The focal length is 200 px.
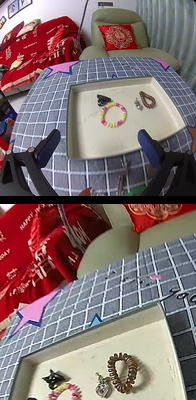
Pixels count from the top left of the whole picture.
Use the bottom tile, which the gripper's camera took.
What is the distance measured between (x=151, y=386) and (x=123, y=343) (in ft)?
0.296

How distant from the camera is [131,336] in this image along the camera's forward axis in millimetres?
303

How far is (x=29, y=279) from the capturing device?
3.908 feet

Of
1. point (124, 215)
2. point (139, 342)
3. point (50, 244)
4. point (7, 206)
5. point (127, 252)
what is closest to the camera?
point (139, 342)

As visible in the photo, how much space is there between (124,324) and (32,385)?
21.1 centimetres

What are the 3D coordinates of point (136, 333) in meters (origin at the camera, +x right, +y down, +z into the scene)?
(0.059, 0.048, 0.302)

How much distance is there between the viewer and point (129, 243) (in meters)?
0.820

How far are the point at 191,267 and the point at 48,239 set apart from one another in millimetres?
777

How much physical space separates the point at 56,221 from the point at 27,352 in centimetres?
104.1

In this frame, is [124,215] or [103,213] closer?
[124,215]

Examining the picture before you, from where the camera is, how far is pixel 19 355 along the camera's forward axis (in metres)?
0.459

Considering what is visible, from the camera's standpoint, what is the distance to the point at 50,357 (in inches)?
14.40

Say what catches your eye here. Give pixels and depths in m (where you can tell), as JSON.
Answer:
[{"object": "brown coil hair tie", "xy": [124, 373]}, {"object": "silver pendant", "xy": [103, 386], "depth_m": 0.252}]

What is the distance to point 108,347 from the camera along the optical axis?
0.312 m

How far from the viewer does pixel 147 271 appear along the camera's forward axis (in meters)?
0.419

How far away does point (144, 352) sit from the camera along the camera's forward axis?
0.267 metres

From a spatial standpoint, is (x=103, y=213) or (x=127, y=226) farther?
(x=103, y=213)

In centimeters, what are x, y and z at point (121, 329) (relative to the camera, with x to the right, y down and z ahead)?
(3.7, 4.3, 31.3)
